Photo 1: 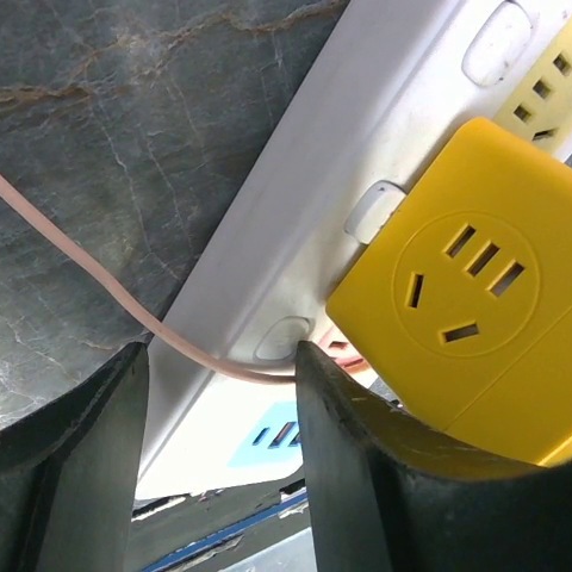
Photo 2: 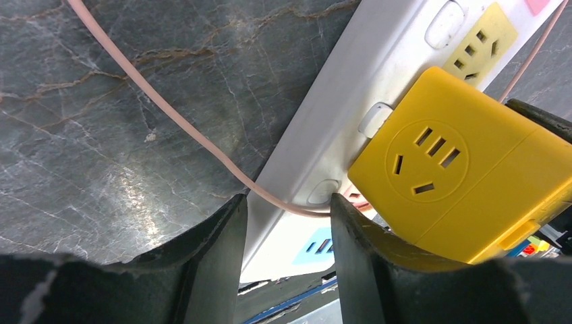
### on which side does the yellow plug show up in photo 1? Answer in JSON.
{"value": "right"}

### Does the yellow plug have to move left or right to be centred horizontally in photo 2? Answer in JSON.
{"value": "left"}

